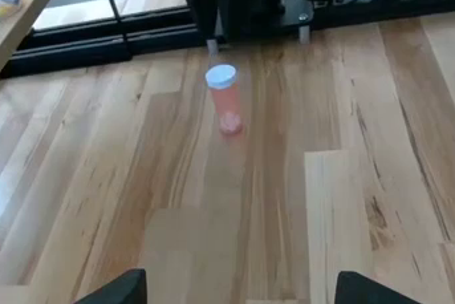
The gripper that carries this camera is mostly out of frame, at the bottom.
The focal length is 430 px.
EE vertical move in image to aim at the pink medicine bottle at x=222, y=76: up
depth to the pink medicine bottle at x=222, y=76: 0.367 metres
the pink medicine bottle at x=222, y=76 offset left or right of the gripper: left 0.002 metres
